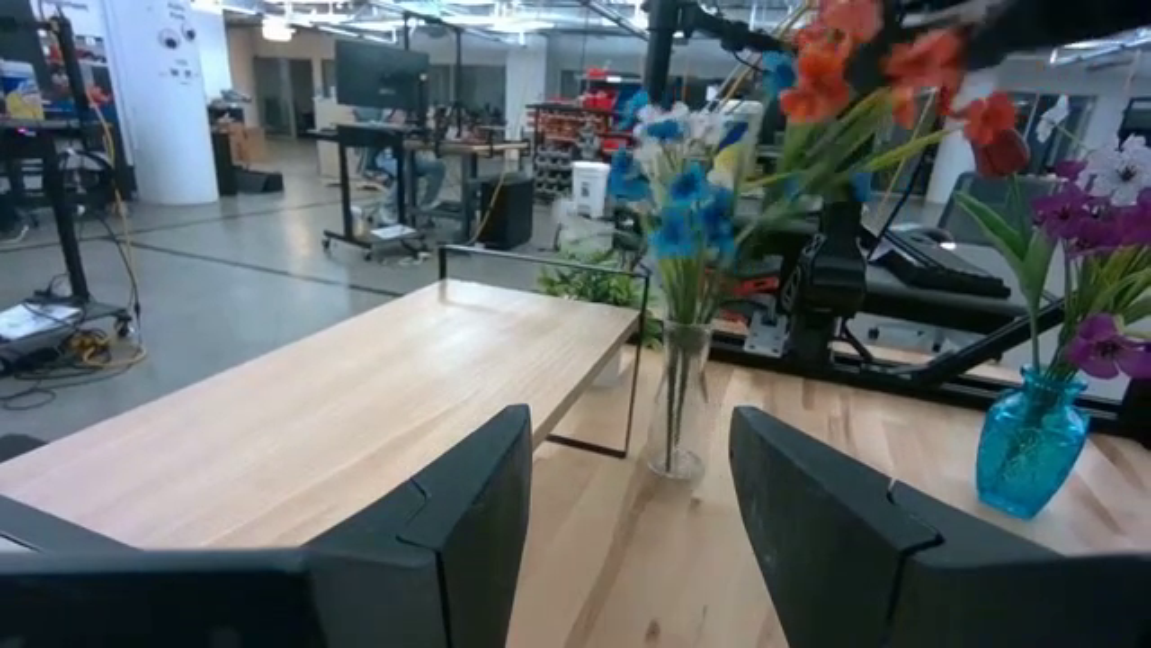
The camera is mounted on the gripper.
(1) What's your best estimate of how long the small blue vase is? No need to be exact. Answer in a sentence.
Solution: The actual length of the small blue vase is close to 13cm.
(2) camera to the small blue vase distance pls
No need to be exact. Answer in a sentence.
Solution: From the look of it, the small blue vase is 49cm from the camera.
